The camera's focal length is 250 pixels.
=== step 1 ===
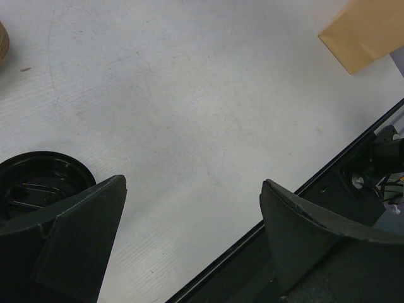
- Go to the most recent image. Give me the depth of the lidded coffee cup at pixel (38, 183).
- 240 millimetres
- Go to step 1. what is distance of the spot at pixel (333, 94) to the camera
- 500 millimetres
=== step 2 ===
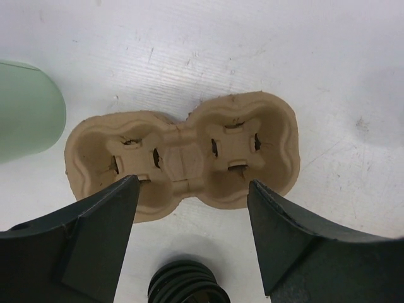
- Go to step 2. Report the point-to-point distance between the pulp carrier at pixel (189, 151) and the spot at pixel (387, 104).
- 246 millimetres
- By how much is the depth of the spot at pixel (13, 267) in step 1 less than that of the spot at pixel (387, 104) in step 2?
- 228 millimetres
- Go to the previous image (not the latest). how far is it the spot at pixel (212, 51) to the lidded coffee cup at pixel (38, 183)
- 322 millimetres
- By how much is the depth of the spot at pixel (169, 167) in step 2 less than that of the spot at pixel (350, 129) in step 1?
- 269 millimetres
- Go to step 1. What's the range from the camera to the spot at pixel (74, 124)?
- 318 millimetres
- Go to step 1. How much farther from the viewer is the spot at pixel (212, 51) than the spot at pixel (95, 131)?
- 90 millimetres
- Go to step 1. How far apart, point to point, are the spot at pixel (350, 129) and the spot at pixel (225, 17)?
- 328 millimetres
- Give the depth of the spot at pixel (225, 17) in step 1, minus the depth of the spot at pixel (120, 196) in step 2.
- 321 millimetres
